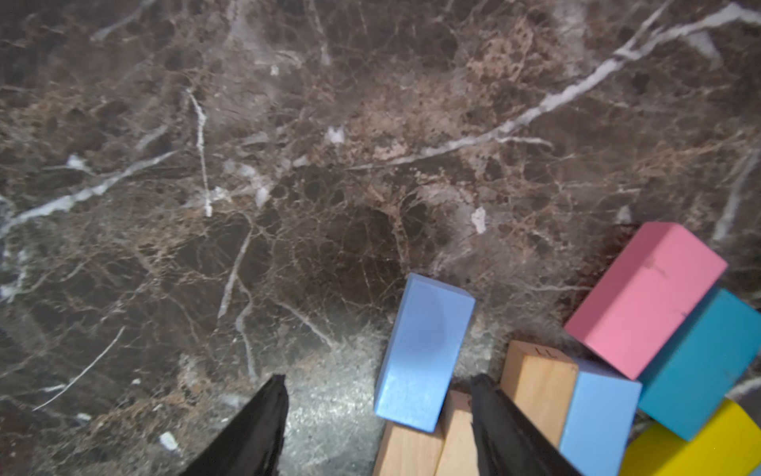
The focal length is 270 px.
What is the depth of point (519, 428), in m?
0.069
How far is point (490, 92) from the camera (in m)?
0.121
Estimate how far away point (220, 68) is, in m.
0.123
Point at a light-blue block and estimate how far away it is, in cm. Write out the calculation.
Position in the image: (423, 355)
Edge pixels: (399, 423), (444, 283)
Size in the image = √((444 - 399)² + (423 - 283)²) = 147 px
Real size ≈ 6.3 cm
Depth = focal length × real size / size in the image = 270 × 6.3 / 147 = 11.6 cm
